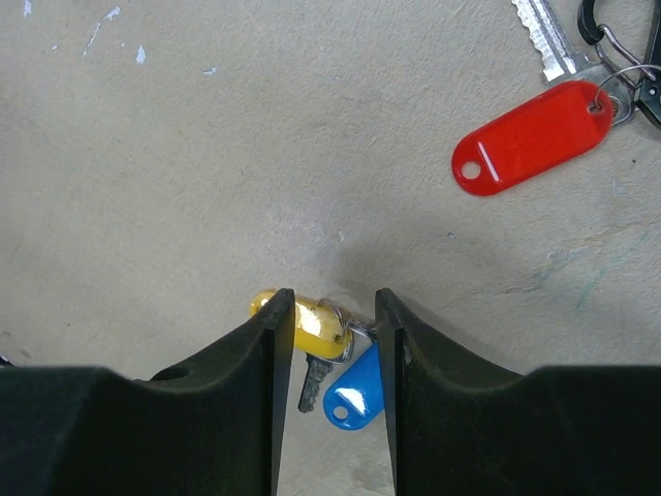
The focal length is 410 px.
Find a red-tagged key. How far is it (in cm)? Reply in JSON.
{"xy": [556, 126], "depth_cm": 12.3}
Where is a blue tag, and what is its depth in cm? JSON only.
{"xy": [354, 398], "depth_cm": 16.9}
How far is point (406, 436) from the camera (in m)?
0.081
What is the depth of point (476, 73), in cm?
13.1
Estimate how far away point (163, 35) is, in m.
0.169
